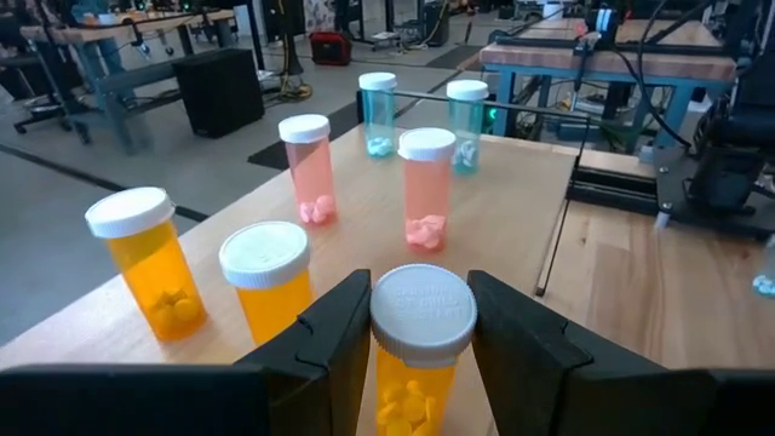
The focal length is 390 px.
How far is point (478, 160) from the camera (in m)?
0.302
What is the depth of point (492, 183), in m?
0.270
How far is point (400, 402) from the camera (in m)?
0.117
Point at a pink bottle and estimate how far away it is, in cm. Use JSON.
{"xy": [305, 128], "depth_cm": 20.8}
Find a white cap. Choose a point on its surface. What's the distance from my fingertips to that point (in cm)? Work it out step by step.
Where the fingertips would meet: pixel (426, 290), depth ≈ 11.0 cm
White cap: pixel (424, 303), depth ≈ 9.8 cm
Forward = object depth − fingertip depth = 9.8 − 11.0 = -1.2 cm
Right of the fingertips ≈ -0.1 cm
Down from the fingertips ≈ 0.1 cm
Total distance = √(forward² + right² + down²) = √((-1.2)² + (-0.1)² + 0.1²) = 1.2 cm
